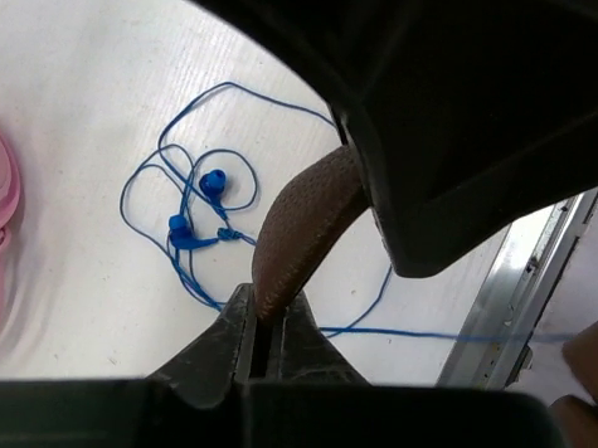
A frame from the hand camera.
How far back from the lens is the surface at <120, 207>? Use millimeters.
341 mm

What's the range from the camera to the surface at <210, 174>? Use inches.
12.4 in

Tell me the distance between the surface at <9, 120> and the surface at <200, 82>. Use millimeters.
149 mm

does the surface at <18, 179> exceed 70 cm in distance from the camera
nope

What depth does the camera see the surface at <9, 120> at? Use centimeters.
35.7 cm

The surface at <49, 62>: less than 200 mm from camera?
nope

